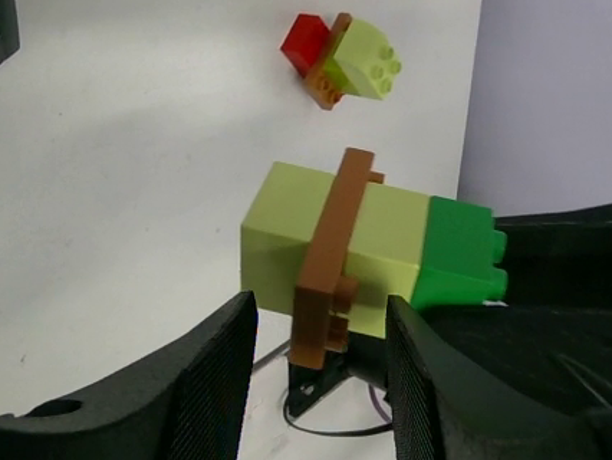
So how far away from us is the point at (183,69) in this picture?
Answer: It's about 340 millimeters away.
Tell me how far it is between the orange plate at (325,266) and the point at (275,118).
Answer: 291 millimeters or so.
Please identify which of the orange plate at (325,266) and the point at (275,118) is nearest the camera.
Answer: Should be the orange plate at (325,266).
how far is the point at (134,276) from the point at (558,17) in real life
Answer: approx 533 millimeters
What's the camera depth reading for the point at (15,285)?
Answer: Somewhere near 299 millimeters.
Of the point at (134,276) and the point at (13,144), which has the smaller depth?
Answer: The point at (13,144), I think.
